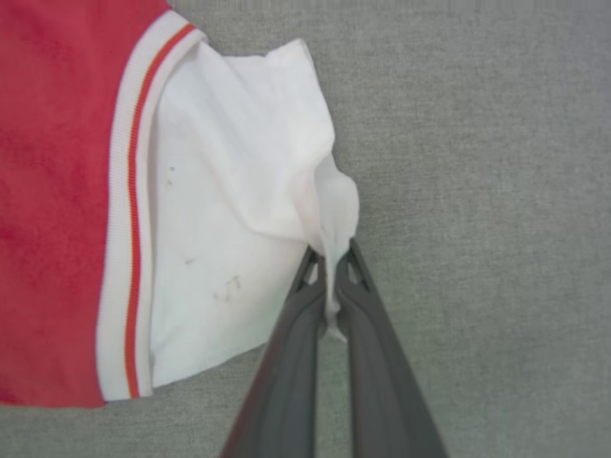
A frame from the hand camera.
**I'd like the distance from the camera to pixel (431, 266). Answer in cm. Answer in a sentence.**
In this image, the depth of pixel (431, 266) is roughly 13.5 cm.

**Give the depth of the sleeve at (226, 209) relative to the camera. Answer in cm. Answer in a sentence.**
The camera sees the sleeve at (226, 209) at a depth of 12.8 cm.

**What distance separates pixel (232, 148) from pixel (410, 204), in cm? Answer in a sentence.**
The straight-line distance between pixel (232, 148) and pixel (410, 204) is 7.9 cm.

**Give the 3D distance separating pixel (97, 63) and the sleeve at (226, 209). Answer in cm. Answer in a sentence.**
Between pixel (97, 63) and the sleeve at (226, 209), the distance is 7.8 cm.

